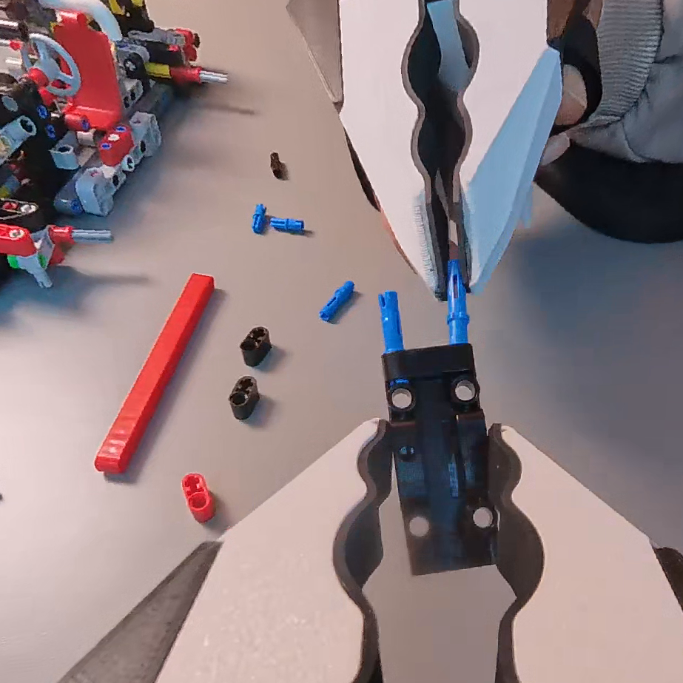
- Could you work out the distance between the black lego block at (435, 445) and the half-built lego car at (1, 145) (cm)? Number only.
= 24.4
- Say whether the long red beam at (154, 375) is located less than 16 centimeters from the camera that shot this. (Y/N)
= N
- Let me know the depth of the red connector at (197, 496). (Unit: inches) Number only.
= 8.0
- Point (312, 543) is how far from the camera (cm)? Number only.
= 9.2
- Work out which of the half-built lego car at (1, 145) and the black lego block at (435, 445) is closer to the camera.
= black lego block
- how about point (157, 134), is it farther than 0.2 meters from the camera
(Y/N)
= Y
